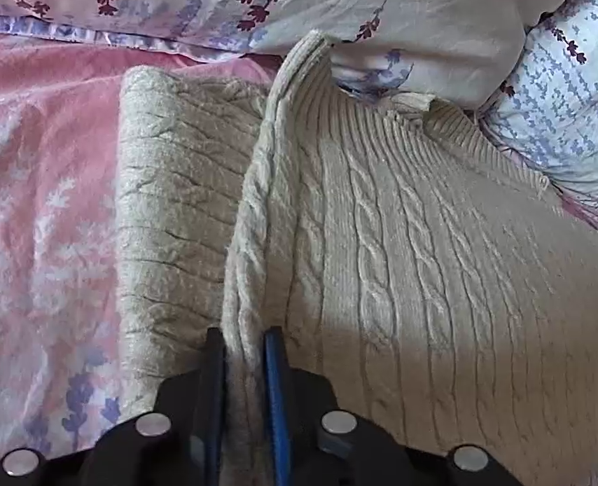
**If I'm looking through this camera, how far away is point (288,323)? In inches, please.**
5.1

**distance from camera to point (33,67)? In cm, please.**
15.3

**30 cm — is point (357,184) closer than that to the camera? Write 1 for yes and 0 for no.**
1

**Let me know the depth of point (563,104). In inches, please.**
10.8

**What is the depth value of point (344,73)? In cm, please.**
23.5

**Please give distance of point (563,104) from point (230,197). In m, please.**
0.279

